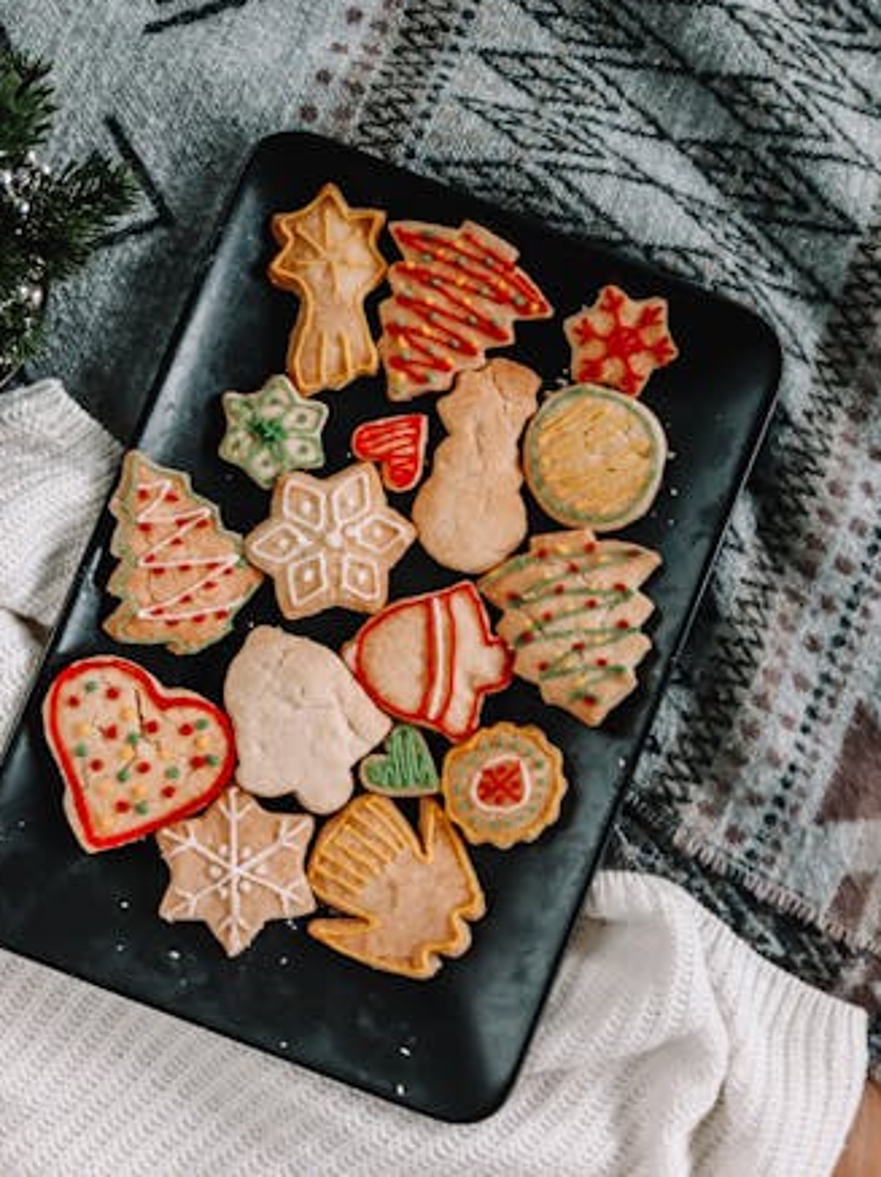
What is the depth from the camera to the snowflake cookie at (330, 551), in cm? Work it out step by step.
Edges: (244, 541), (414, 541)
Physical size parallel to the image plane ≈ 8.6 cm
Size in the image = 414 − 244 = 170 px
Focal length ≈ 1720 px
Distance from the camera = focal length × physical size ÷ size in the image = 1720 × 8.6 ÷ 170 = 87.0 cm
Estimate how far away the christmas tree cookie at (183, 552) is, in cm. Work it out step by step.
Edges: (179, 472), (179, 655)
Physical size parallel to the image plane ≈ 9.2 cm
Size in the image = 655 − 472 = 183 px
Distance from the camera = focal length × physical size ÷ size in the image = 1720 × 9.2 ÷ 183 = 86.5 cm
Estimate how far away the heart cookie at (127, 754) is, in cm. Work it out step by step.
Edges: (103, 655), (103, 853)
Physical size parallel to the image plane ≈ 9.8 cm
Size in the image = 853 − 655 = 198 px
Distance from the camera = focal length × physical size ÷ size in the image = 1720 × 9.8 ÷ 198 = 85.1 cm
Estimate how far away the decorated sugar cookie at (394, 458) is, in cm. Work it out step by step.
Edges: (398, 414), (398, 494)
Physical size parallel to the image plane ≈ 4.0 cm
Size in the image = 494 − 414 = 80 px
Distance from the camera = focal length × physical size ÷ size in the image = 1720 × 4.0 ÷ 80 = 86.0 cm
